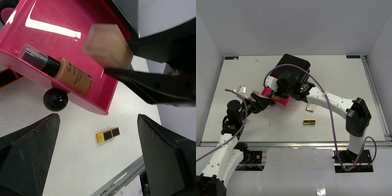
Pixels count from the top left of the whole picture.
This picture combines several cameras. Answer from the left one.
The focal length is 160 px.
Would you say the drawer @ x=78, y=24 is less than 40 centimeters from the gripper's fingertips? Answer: Yes
